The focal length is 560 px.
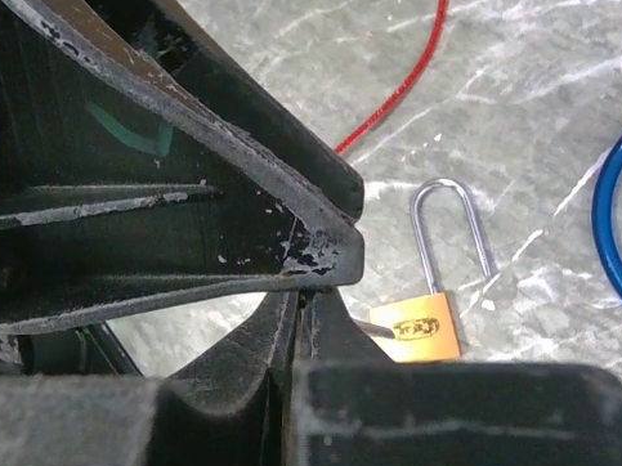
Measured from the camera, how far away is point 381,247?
1.397ft

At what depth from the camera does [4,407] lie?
34 mm

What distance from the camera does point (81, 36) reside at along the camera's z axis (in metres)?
0.091

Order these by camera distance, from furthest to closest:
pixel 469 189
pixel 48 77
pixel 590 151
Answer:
pixel 469 189
pixel 590 151
pixel 48 77

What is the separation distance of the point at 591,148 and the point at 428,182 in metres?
0.114

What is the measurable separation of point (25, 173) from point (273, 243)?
51 mm

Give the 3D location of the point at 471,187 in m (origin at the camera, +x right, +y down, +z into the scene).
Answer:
(0.117, -0.033, 0.402)

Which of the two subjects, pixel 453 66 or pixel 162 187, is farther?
pixel 453 66

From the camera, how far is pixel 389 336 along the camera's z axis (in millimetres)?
397

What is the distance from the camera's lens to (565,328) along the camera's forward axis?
14.35 inches

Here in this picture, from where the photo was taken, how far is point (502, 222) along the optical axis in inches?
15.34

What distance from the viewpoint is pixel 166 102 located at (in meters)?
0.100

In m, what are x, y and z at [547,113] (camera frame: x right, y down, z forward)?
(0.167, -0.084, 0.384)

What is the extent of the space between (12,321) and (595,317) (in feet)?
1.142

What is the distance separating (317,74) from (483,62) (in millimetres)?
137

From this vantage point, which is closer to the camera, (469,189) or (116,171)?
(116,171)

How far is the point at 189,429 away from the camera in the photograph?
43 mm
